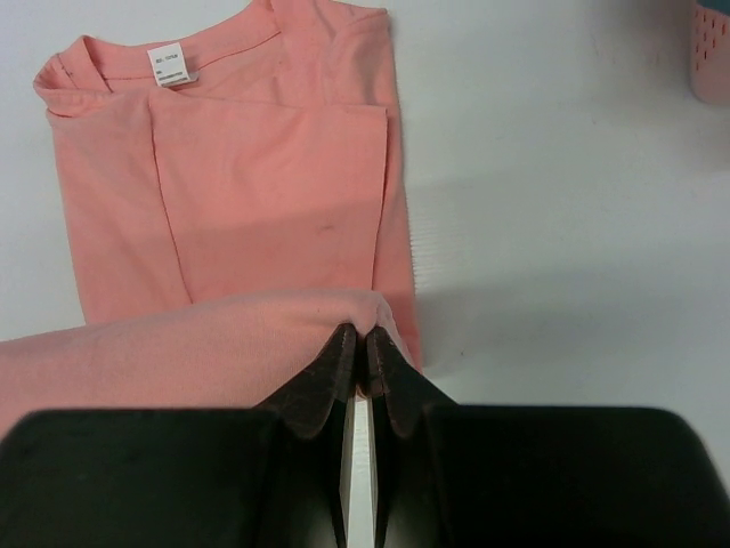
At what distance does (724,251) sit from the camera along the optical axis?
0.897 ft

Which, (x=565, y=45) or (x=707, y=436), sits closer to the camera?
(x=707, y=436)

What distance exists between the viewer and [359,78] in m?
0.296

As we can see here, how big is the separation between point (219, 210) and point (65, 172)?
0.413ft

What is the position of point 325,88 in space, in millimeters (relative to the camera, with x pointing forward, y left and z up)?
(301, 24, 123)

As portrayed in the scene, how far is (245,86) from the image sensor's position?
31.6 cm

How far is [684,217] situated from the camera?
277mm

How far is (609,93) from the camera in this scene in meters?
0.284

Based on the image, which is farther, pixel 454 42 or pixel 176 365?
pixel 454 42

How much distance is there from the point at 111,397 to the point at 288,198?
18.3cm

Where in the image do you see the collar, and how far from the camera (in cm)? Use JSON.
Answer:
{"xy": [222, 53], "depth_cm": 31.7}

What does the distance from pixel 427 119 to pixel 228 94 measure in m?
0.141

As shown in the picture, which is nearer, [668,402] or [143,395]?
[143,395]

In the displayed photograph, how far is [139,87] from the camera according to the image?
1.046ft

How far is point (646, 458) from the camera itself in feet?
0.102

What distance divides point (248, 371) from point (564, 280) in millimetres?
217

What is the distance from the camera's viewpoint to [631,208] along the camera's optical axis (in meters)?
0.281

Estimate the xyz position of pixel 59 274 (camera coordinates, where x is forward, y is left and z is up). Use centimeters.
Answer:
(33.4, 22.6, -0.2)
